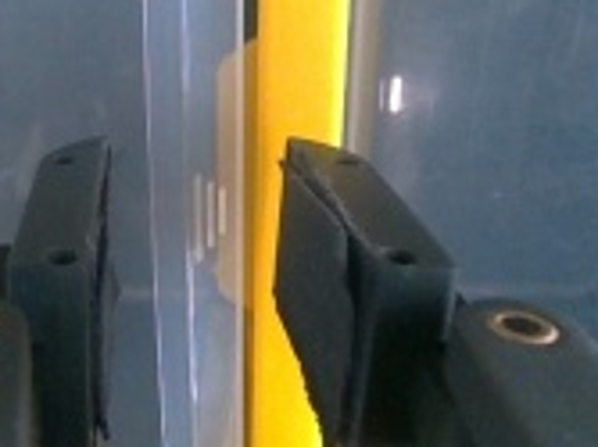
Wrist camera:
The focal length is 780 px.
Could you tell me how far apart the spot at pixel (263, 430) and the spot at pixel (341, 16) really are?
0.070 metres
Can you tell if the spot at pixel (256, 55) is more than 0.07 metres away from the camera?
yes
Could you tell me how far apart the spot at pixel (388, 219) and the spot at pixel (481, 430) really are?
0.023 metres
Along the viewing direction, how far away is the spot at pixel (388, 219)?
0.083 metres
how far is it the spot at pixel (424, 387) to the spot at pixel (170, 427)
0.062 metres
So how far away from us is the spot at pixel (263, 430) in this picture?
0.134 metres
